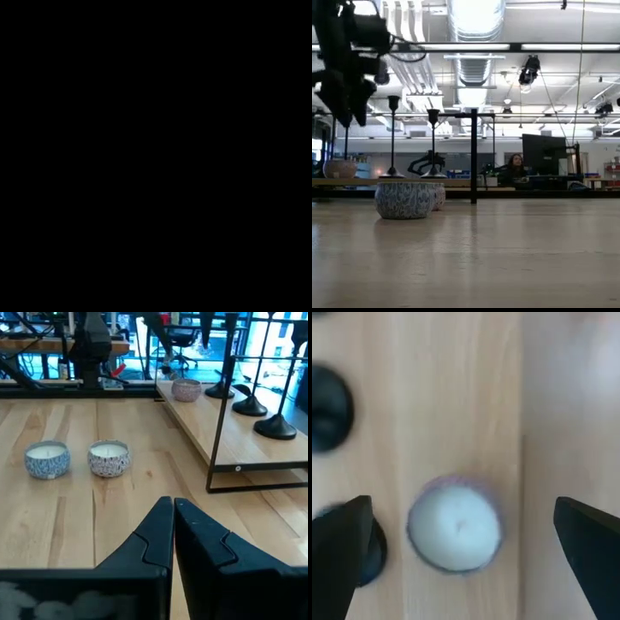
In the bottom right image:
<question>How far are the tips of the gripper jaws from the tealight @ column 455, row 524 in meters? Answer in JSON.</question>
<answer>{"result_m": 0.084}</answer>
